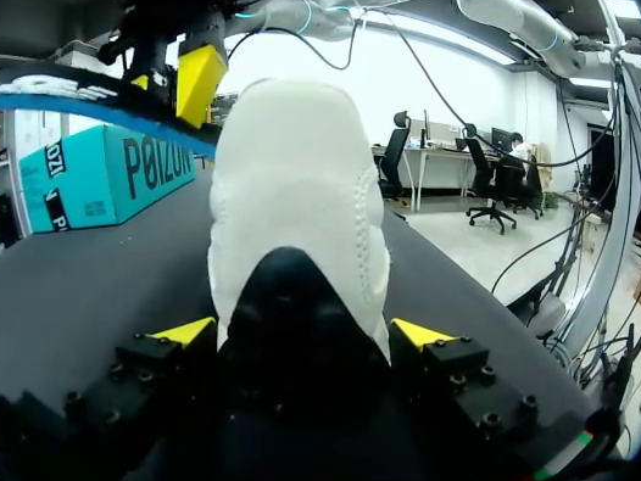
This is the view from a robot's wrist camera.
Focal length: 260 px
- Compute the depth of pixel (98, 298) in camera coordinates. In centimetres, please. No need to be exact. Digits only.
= 14
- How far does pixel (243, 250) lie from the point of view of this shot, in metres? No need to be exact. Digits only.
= 0.08
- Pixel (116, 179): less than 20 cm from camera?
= No.
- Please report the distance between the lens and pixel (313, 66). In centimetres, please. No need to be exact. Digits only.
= 267
